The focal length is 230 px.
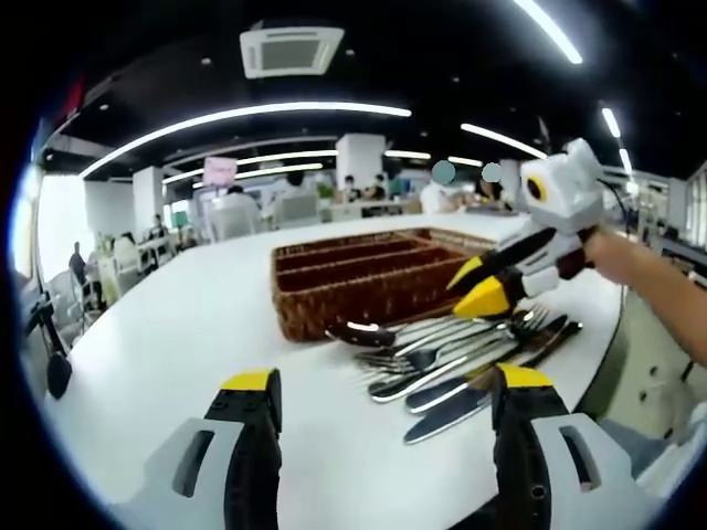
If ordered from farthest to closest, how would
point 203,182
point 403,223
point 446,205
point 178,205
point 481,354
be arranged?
point 178,205
point 203,182
point 446,205
point 403,223
point 481,354

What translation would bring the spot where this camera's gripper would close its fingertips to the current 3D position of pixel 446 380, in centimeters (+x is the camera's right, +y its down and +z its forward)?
(5.6, 3.0, 3.2)

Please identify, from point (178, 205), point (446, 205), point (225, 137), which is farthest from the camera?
point (225, 137)

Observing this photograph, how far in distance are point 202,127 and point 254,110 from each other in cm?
121.7

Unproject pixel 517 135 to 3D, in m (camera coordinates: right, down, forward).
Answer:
(2.894, -2.793, 3.514)

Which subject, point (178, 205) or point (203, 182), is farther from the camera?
point (178, 205)

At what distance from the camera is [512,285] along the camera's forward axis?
178 millimetres

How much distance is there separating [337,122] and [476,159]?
115.30 inches

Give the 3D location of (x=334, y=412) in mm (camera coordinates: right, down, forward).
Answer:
(-27, 93, 135)

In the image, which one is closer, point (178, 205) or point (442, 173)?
point (442, 173)

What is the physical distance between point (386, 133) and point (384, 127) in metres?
0.124

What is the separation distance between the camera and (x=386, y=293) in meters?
0.241

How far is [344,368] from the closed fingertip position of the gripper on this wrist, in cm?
6.5

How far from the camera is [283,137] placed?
379.8 cm

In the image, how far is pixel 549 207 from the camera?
162mm

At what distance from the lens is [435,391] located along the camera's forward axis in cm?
14.6

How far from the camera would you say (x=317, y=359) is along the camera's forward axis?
19.0 cm

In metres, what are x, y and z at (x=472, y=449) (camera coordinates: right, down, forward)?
(0.055, 0.101, 0.097)

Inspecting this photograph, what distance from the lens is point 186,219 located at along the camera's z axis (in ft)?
8.843

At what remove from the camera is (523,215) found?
127.9 cm

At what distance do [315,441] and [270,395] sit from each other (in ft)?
0.181

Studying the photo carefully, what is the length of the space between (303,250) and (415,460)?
407mm

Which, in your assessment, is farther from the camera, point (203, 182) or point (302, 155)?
point (302, 155)

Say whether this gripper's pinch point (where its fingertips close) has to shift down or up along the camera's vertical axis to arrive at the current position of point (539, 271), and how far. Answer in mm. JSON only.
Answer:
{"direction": "up", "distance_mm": 52}

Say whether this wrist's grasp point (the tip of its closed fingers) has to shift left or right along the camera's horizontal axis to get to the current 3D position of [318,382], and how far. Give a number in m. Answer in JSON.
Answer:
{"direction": "left", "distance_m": 0.041}

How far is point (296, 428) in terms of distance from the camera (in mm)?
119

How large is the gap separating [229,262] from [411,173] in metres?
4.338
